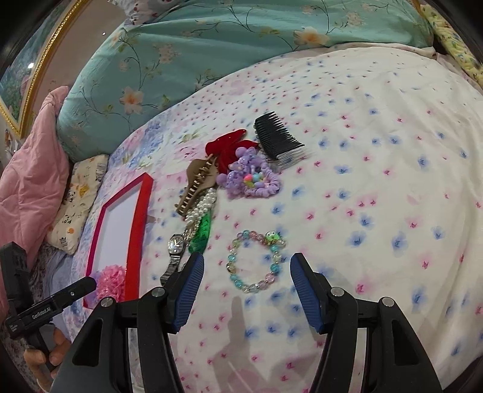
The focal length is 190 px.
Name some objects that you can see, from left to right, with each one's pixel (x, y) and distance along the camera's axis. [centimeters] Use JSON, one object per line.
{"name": "pink scrunchie", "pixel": [110, 282], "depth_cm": 23.0}
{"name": "red box", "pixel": [139, 191], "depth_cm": 38.2}
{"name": "silver wristwatch", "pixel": [177, 243], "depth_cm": 26.1}
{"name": "brown claw clip", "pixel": [202, 174], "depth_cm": 26.0}
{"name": "pearl bracelet", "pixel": [205, 202], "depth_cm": 24.2}
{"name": "red velvet bow", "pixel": [225, 147], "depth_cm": 30.5}
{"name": "purple scrunchie", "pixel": [248, 162], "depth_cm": 22.2}
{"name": "beaded bracelet", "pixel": [272, 239], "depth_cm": 17.1}
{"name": "black hair comb", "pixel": [281, 149], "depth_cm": 21.7}

